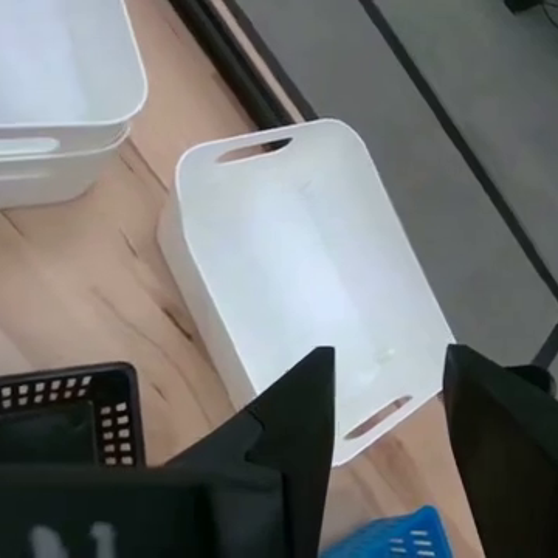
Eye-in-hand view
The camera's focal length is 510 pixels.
[request] I need the image direction: is the white basket seen at (295,265) up or down from the black basket seen at (56,417) in this shot?
[reply] up
[request] Is the gripper horizontally offset to the right of the white basket seen at (295,265)?
[reply] yep
[request] Quick check: is the black basket seen at (56,417) to the right of the end effector?
[reply] nope
